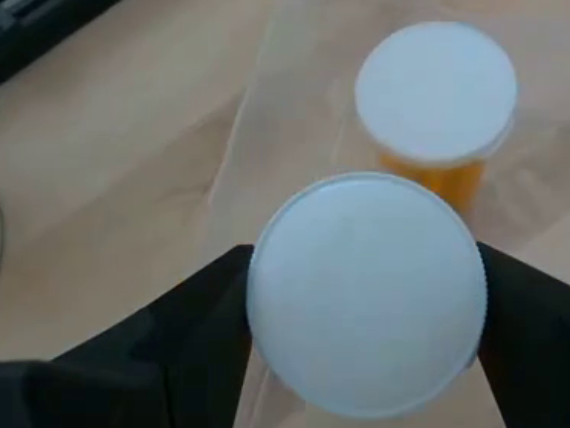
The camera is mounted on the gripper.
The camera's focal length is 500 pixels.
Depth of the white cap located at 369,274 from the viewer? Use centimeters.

Close to 9 centimeters.

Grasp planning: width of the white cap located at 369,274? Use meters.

The white cap located at 369,274: about 0.04 meters.

